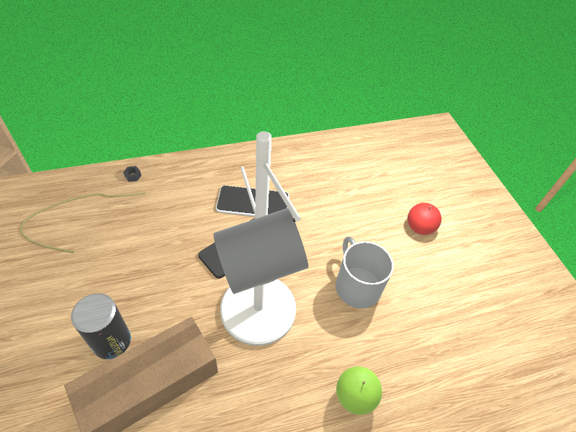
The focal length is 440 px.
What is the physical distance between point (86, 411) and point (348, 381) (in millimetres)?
394

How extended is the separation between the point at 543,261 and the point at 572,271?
100.4 centimetres

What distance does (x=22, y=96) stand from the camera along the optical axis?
2.181 meters

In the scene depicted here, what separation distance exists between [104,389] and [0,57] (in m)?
2.378

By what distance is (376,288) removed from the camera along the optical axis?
798 millimetres

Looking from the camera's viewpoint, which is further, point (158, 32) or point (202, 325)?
point (158, 32)

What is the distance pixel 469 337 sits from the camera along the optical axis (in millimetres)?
836

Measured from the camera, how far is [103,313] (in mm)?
688

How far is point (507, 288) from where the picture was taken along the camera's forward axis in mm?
907

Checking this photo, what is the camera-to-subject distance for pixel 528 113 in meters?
2.373

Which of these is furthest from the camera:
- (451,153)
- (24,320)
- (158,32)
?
(158,32)

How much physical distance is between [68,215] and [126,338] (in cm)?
33.8

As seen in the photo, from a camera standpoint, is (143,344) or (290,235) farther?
(143,344)

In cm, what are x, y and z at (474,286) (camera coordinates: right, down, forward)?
(37.8, 14.4, 90.4)

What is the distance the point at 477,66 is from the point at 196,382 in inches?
99.92

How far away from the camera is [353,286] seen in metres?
0.806

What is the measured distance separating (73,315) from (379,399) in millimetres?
494

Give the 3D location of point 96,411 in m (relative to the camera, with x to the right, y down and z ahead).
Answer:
(-0.280, 0.285, 0.649)

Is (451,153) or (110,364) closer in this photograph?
(110,364)

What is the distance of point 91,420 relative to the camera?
2.104 feet

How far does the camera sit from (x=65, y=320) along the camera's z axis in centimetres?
80.3

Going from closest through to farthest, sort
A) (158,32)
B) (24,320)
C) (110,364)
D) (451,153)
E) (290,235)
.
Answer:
(290,235), (110,364), (24,320), (451,153), (158,32)

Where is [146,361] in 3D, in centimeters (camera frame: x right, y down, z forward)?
(-22.2, 22.8, 69.9)
